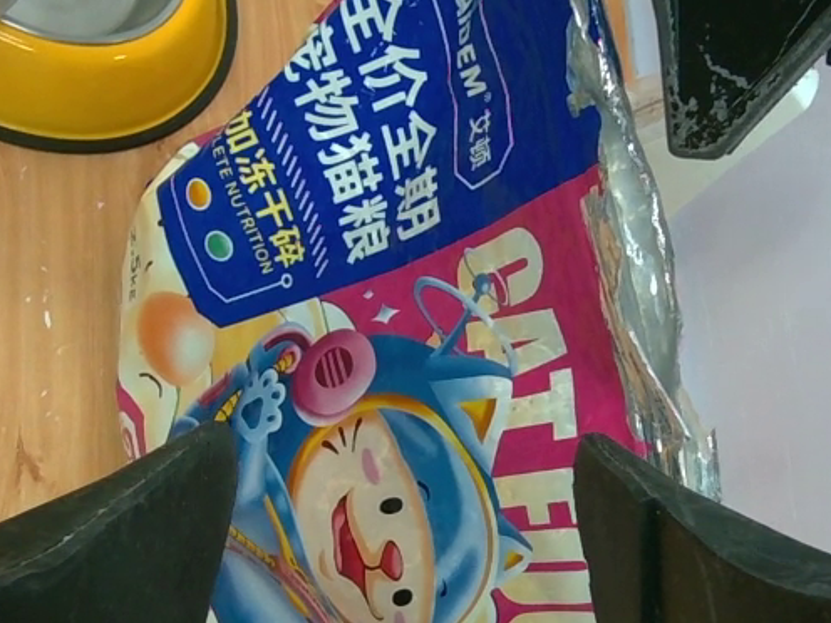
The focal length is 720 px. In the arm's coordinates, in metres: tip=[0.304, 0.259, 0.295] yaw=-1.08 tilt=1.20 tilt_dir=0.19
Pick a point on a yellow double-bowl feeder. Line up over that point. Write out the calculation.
Yellow double-bowl feeder: at (89, 69)
Spot straight below the gripper: (102, 491)
Gap right in the image ~ -0.034 m
Gap up in the image ~ 0.210 m
Image right, in the arm's axes = (cos(yaw), sin(yaw)) = (cos(-1.08), sin(-1.08)) = (0.471, -0.882)
Image up, in the arm's axes = (-sin(yaw), cos(yaw)) = (0.882, 0.471)
Move = gap right * image right + gap up * image up = -0.034 * (0.471, -0.882) + 0.210 * (0.882, 0.471) = (0.169, 0.129) m
Goal = tip + move = (0.304, 0.259) + (0.169, 0.129) = (0.473, 0.388) m
Length of the move = sqrt(0.169**2 + 0.129**2) = 0.213 m
Already lined up (within 0.02 m)? 0.213 >= 0.02, so no
